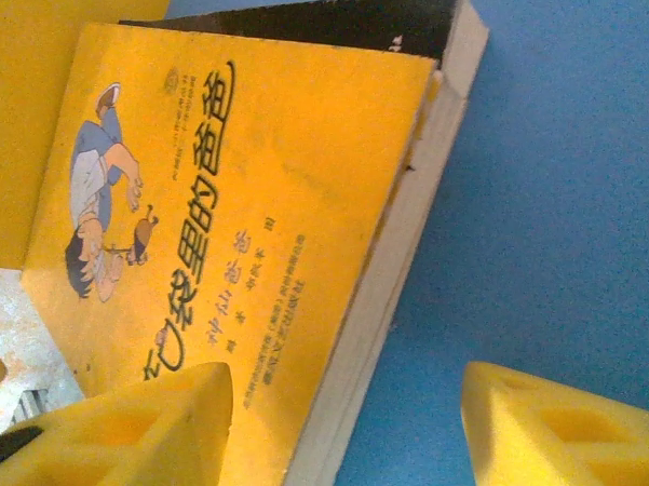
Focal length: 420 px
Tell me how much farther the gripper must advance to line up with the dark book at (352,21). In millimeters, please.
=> 69 millimeters
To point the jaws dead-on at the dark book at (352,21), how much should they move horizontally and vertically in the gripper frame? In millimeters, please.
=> right 2 millimeters and up 72 millimeters
